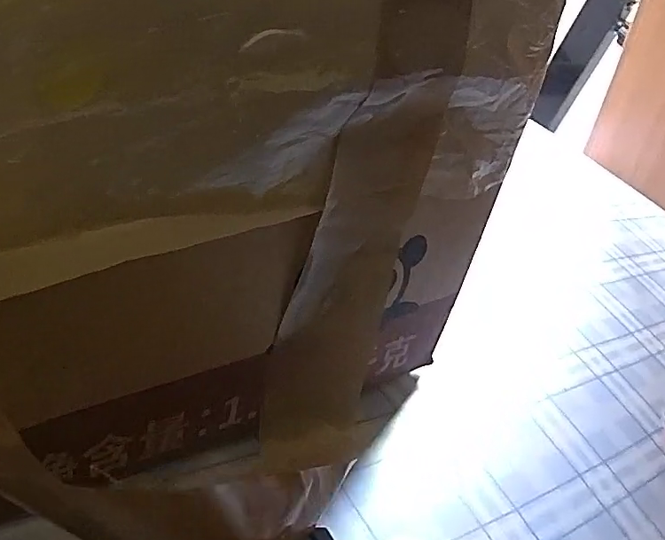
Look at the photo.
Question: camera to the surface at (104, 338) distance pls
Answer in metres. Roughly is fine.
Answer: Approx. 0.13 meters.

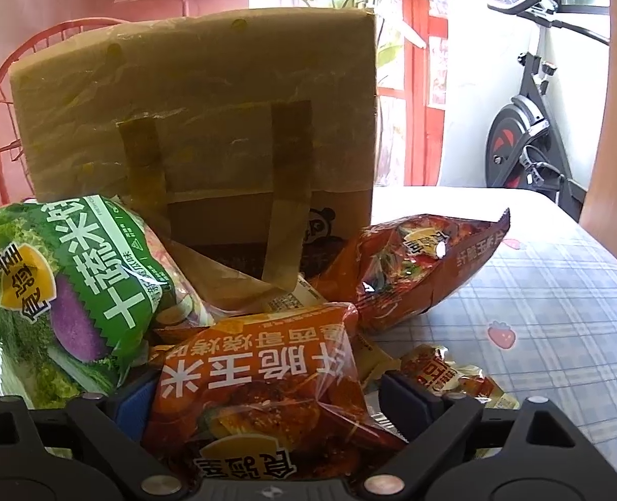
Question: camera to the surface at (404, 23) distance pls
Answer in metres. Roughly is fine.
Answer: Approx. 0.62 meters.

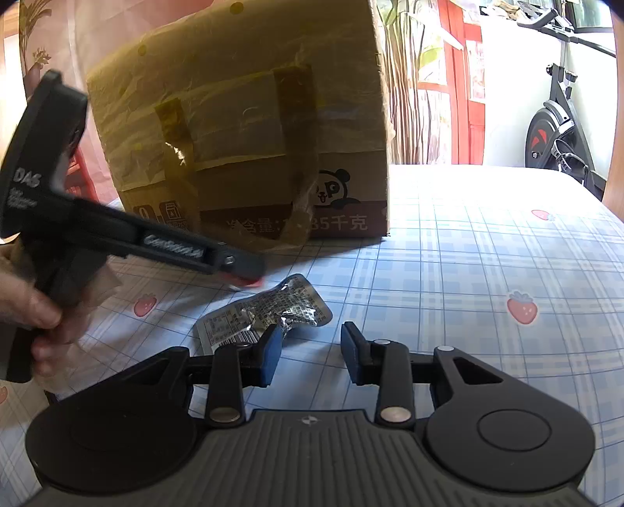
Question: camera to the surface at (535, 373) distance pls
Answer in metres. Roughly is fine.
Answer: Approx. 0.12 meters.

